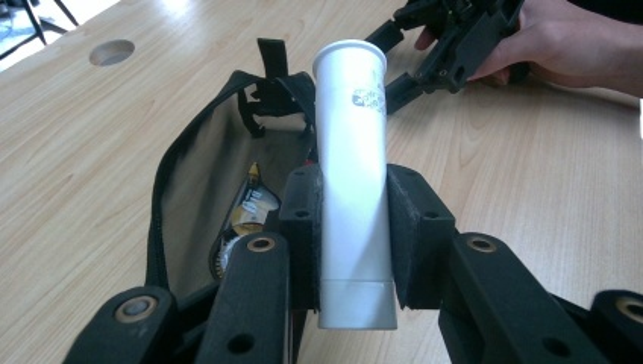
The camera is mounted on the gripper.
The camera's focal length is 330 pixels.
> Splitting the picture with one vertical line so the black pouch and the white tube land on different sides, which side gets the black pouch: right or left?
left
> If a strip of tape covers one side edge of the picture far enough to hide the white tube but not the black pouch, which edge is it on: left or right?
right
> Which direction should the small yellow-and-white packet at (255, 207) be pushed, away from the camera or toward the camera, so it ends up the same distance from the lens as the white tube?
toward the camera
